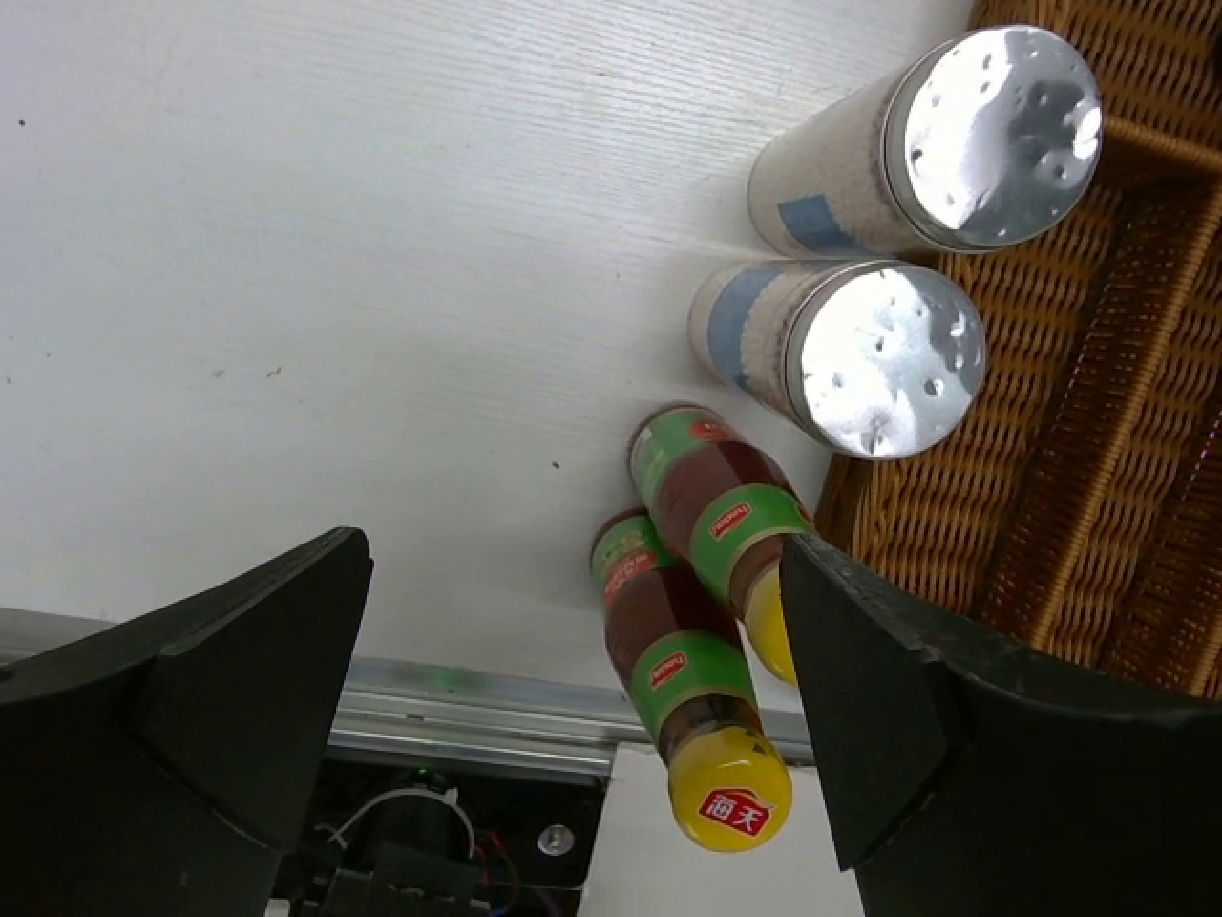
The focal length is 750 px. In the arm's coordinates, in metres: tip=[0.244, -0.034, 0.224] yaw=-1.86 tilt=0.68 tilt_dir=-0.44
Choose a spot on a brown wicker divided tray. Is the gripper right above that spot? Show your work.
Brown wicker divided tray: at (1058, 524)
Spot straight below the gripper: (535, 404)
Gap right in the picture ≈ 0.242 m
Gap up in the picture ≈ -0.055 m
Picture right, in the arm's axes = (cos(yaw), sin(yaw)) = (cos(-1.86), sin(-1.86)) = (-0.285, -0.958)
Picture up, in the arm's axes = (-sin(yaw), cos(yaw)) = (0.958, -0.285)
Move = gap right × picture right + gap up × picture up = 0.242 × (-0.285, -0.958) + (-0.055) × (0.958, -0.285) = (-0.122, -0.216) m
Target = tip + move = (0.244, -0.034) + (-0.122, -0.216) = (0.122, -0.250) m
Length of the move = √((-0.122)² + (-0.216)²) = 0.248 m
Lined up (within 0.02 m)? 0.248 ≥ 0.02, so no
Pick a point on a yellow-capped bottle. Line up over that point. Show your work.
Yellow-capped bottle: at (673, 639)
Spot straight below the gripper: (535, 404)
Gap right in the picture ≈ 0.041 m
Gap up in the picture ≈ -0.064 m
Picture right, in the arm's axes = (cos(yaw), sin(yaw)) = (cos(-1.86), sin(-1.86)) = (-0.285, -0.958)
Picture up, in the arm's axes = (-sin(yaw), cos(yaw)) = (0.958, -0.285)
Move = gap right × picture right + gap up × picture up = 0.041 × (-0.285, -0.958) + (-0.064) × (0.958, -0.285) = (-0.073, -0.021) m
Target = tip + move = (0.244, -0.034) + (-0.073, -0.021) = (0.171, -0.055) m
Length of the move = √((-0.073)² + (-0.021)²) = 0.076 m
Already lined up (within 0.02 m)? 0.076 ≥ 0.02, so no
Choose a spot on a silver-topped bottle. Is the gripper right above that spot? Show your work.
Silver-topped bottle: at (863, 352)
Spot straight below the gripper: (535, 404)
Gap right in the picture ≈ 0.090 m
Gap up in the picture ≈ 0.033 m
Picture right, in the arm's axes = (cos(yaw), sin(yaw)) = (cos(-1.86), sin(-1.86)) = (-0.285, -0.958)
Picture up, in the arm's axes = (-sin(yaw), cos(yaw)) = (0.958, -0.285)
Move = gap right × picture right + gap up × picture up = 0.090 × (-0.285, -0.958) + 0.033 × (0.958, -0.285) = (0.006, -0.096) m
Target = tip + move = (0.244, -0.034) + (0.006, -0.096) = (0.250, -0.130) m
Length of the move = √(0.006² + (-0.096)²) = 0.096 m
Lined up (within 0.02 m)? 0.096 ≥ 0.02, so no
